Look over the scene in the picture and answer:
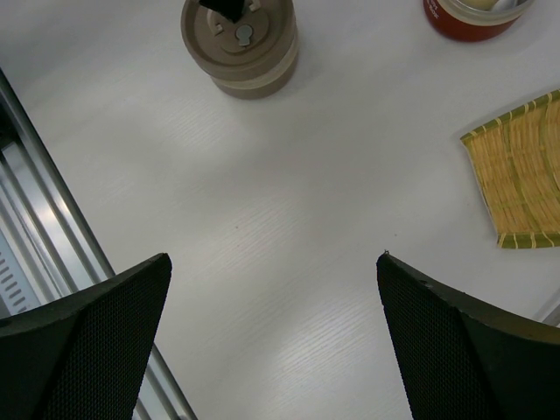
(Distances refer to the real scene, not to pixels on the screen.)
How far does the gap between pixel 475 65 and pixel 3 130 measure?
600 millimetres

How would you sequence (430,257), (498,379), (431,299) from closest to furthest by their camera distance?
(498,379) → (431,299) → (430,257)

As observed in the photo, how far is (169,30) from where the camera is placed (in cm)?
44.2

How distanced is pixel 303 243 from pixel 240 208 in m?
0.085

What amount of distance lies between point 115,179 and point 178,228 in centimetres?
10.3

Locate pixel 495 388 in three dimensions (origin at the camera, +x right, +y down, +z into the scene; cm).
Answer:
(4.4, 3.6, 6.9)

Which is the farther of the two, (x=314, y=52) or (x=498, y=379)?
(x=314, y=52)

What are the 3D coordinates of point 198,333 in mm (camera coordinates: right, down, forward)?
(-95, 141, 399)

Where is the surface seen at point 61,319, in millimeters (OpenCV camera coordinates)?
(-50, 25, 78)

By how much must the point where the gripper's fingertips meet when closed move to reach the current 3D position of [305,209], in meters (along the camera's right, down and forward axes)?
(0.034, -0.024, 0.254)

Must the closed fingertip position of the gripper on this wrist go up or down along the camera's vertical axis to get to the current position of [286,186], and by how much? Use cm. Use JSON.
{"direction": "up", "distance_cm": 5.1}

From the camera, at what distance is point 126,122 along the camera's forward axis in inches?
17.08

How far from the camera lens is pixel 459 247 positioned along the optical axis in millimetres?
383

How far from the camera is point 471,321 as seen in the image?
0.259 feet

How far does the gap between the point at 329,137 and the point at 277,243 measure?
0.459 ft

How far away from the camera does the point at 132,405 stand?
0.112m

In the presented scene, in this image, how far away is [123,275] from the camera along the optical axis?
11.7 centimetres

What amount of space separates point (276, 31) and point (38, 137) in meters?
0.339

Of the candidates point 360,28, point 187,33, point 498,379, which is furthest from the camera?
point 360,28

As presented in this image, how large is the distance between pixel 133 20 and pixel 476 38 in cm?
42.6

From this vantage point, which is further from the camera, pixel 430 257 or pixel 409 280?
pixel 430 257

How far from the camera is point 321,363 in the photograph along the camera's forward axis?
38.4 cm

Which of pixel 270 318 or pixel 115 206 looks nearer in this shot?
pixel 270 318

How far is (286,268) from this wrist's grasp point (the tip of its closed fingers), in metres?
0.253

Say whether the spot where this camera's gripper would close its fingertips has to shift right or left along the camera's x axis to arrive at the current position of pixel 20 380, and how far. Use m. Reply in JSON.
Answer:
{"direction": "left", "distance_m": 0.044}

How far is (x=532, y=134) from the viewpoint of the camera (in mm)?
371

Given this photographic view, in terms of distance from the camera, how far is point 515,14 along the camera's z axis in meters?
0.358
